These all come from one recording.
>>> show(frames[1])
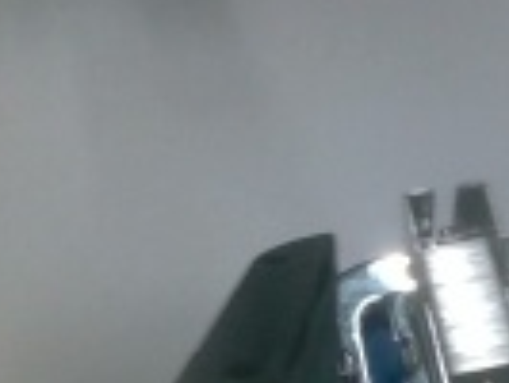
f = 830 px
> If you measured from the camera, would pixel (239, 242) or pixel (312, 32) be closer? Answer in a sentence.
It's pixel (239, 242).
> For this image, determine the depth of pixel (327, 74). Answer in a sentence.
I'd say 21.9 centimetres.
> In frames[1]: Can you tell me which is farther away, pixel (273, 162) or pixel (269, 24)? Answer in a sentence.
Pixel (269, 24) sits farther back.
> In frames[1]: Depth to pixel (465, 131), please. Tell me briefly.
20.0 centimetres.
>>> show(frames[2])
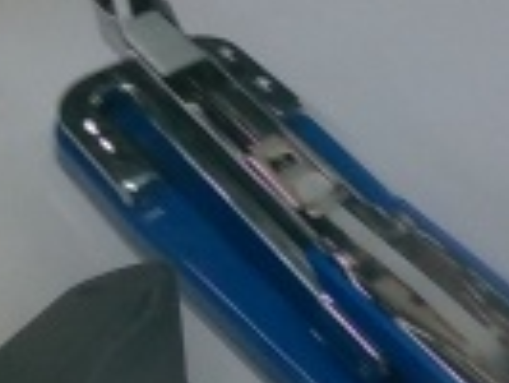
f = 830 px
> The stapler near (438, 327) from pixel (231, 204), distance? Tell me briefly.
approx 6.2 centimetres
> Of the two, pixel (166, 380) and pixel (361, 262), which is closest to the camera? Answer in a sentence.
Pixel (166, 380) is nearer.
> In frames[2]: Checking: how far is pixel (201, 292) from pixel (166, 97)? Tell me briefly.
Close to 5.0 centimetres.
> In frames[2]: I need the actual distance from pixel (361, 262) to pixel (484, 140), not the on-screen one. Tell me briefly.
Somewhere around 8.5 centimetres.
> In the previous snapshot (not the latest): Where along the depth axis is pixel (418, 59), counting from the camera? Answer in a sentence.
It's roughly 21.8 centimetres from the lens.
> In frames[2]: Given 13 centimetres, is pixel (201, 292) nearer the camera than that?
no
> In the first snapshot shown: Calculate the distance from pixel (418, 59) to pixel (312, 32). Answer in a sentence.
It comes to 3.1 centimetres.
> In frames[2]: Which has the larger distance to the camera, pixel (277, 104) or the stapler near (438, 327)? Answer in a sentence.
That would be pixel (277, 104).
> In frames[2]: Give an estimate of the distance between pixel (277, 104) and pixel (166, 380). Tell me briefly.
Somewhere around 14.0 centimetres.
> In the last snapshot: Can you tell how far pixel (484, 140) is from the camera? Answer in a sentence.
The depth is 23.2 centimetres.
